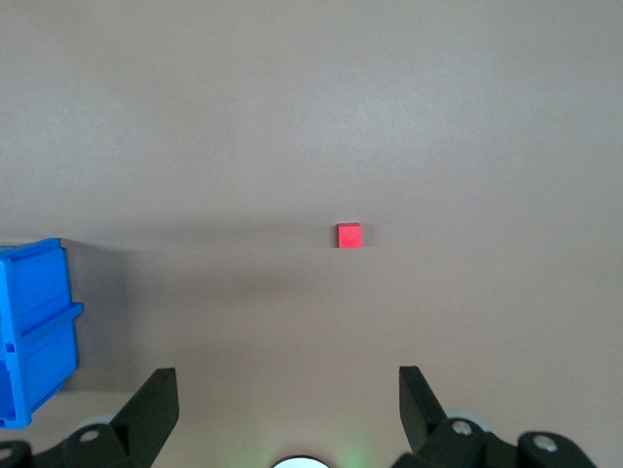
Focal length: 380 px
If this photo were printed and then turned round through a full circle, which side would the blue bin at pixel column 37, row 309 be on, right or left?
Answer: Left.
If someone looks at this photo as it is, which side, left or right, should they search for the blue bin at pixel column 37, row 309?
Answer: Left.
